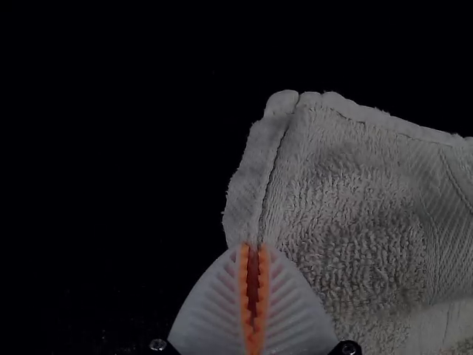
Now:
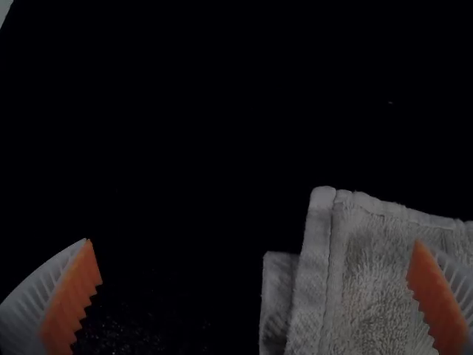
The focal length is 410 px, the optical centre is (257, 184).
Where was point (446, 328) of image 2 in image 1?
on the gripper
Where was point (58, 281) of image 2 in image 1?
on the gripper
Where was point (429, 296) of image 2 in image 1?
on the gripper
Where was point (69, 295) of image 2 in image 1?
on the gripper
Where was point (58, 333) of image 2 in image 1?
on the gripper
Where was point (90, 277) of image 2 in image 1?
on the gripper
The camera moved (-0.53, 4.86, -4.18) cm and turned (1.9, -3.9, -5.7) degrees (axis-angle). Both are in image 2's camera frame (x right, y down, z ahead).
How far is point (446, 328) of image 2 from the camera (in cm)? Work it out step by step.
Match in image 1: it moves with the camera, so can't triangulate
Estimated depth ≈ 9.3 cm
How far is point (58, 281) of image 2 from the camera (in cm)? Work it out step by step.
Match in image 1: it moves with the camera, so can't triangulate
Estimated depth ≈ 10.0 cm
